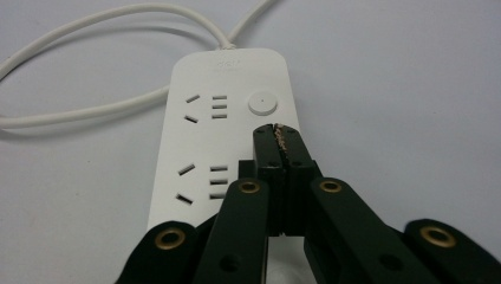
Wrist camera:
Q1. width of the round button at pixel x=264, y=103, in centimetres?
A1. It measures about 1.4 centimetres.

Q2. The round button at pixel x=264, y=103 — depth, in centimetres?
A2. Depth: 12.3 centimetres.

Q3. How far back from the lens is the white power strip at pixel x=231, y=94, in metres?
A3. Maybe 0.130 metres.

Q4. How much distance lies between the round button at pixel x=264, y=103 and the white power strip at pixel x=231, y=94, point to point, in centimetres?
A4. Estimated: 1.9 centimetres.

